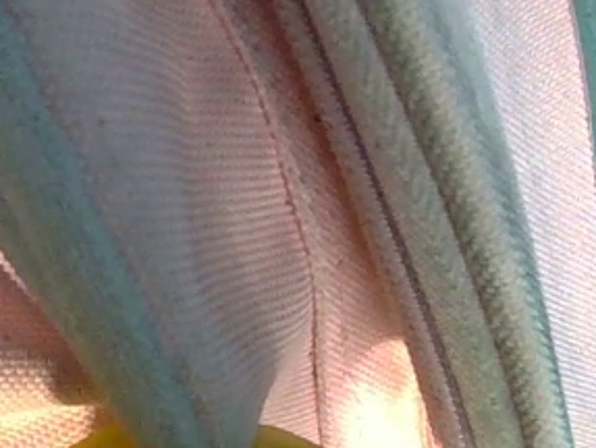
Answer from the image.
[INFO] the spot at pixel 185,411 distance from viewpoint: 7.6 cm
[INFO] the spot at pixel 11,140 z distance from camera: 6.4 cm
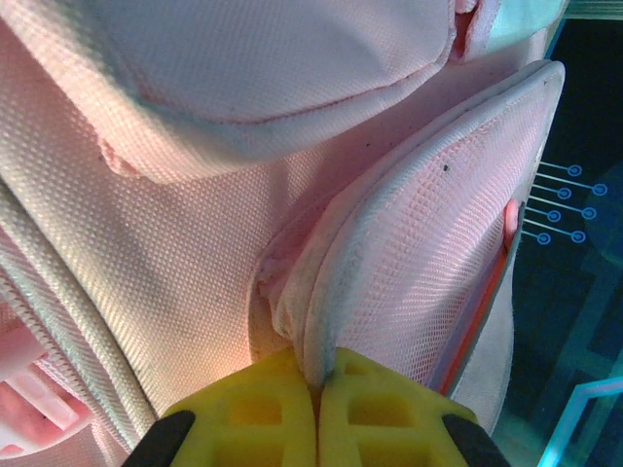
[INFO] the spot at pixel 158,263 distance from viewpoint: 8.1 cm
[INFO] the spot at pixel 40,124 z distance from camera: 6.3 cm
